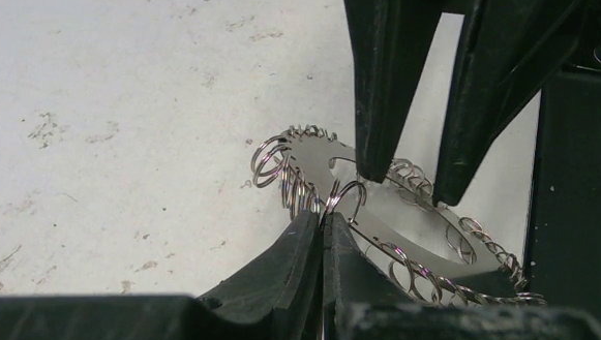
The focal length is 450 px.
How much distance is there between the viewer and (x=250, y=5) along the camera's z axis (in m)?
0.428

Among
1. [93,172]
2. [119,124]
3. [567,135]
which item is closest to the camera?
[567,135]

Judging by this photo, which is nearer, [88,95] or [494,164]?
[494,164]

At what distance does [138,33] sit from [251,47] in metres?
0.110

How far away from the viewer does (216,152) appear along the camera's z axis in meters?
0.323

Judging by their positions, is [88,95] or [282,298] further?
[88,95]

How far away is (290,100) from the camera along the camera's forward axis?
347mm

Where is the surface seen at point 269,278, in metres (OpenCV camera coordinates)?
(-0.006, 0.021, 0.089)

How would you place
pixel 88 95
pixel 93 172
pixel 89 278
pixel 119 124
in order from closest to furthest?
pixel 89 278
pixel 93 172
pixel 119 124
pixel 88 95

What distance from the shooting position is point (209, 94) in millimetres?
360

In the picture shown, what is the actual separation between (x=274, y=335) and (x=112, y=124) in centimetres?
32.6

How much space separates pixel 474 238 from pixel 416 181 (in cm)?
5.3

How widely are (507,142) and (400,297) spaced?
0.262m

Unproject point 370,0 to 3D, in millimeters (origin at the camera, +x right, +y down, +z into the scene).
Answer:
(21, -50, 130)

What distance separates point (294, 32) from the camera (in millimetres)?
397

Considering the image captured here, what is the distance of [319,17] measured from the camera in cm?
40.8

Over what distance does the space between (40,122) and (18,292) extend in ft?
0.468

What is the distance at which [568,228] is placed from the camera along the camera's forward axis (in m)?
0.258

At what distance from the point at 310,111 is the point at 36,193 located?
198mm

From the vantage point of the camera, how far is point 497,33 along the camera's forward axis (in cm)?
11.5

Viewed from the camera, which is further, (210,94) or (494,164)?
(210,94)

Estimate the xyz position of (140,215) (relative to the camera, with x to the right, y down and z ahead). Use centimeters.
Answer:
(-10.3, 2.9, 29.8)

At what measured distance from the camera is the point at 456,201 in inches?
5.41
